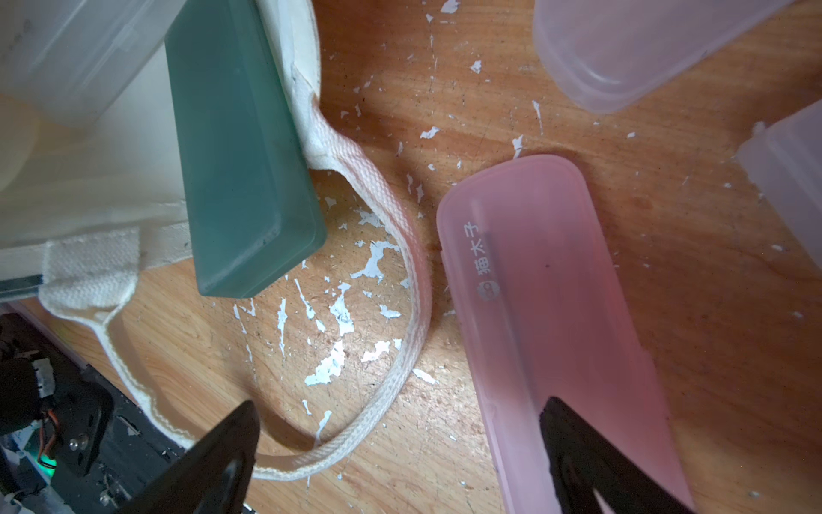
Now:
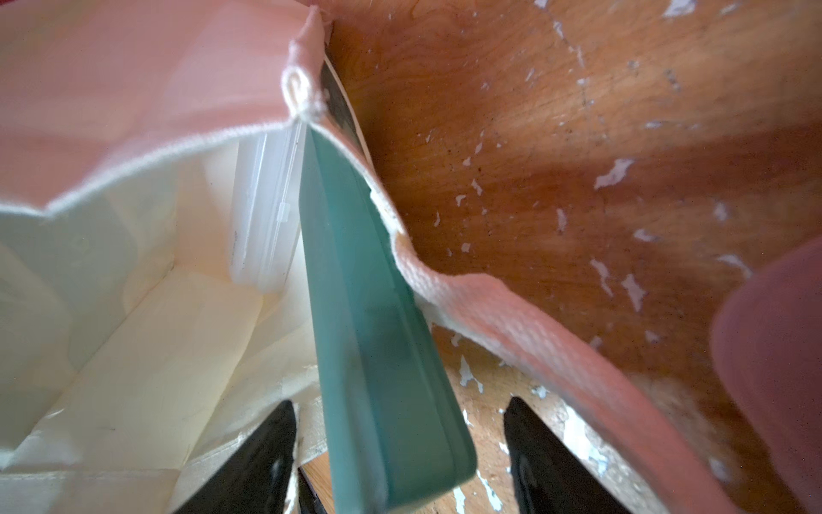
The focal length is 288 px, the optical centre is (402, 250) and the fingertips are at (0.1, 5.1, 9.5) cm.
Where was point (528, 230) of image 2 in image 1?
[381, 149]
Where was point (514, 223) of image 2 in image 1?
[374, 142]
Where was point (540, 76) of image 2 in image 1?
[415, 61]
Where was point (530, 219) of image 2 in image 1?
[384, 142]
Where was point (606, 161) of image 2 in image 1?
[428, 125]
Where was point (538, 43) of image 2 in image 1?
[420, 41]
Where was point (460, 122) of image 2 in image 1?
[360, 60]
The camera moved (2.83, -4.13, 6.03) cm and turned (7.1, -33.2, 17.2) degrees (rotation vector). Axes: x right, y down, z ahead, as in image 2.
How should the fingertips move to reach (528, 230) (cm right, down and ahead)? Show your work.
Same point in image 1: (381, 149)
Lens distortion: small, but non-square pixels can throw off triangulation
Depth ~ 11.7 cm
Right of the camera = (x - centre x) * depth / focal length = (528 - 402) * 11.7 / 288 = 5.1 cm
Down from the camera = (y - centre y) * depth / focal length = (230 - 250) * 11.7 / 288 = -0.8 cm
From the fingertips = (right, down, depth) - fingertips = (5.1, -0.8, 11.7) - (0.1, 5.1, 9.5) = (5.0, -5.9, 2.2) cm
Would closing now pinch that exact spot? no
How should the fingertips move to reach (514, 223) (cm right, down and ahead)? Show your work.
Same point in image 1: (374, 142)
Lens distortion: small, but non-square pixels can throw off triangulation
Depth ~ 12.2 cm
Right of the camera = (x - centre x) * depth / focal length = (514 - 402) * 12.2 / 288 = 4.7 cm
Down from the camera = (y - centre y) * depth / focal length = (223 - 250) * 12.2 / 288 = -1.1 cm
From the fingertips = (right, down, depth) - fingertips = (4.7, -1.1, 12.2) - (0.1, 5.1, 9.5) = (4.6, -6.2, 2.7) cm
Would closing now pinch that exact spot? no
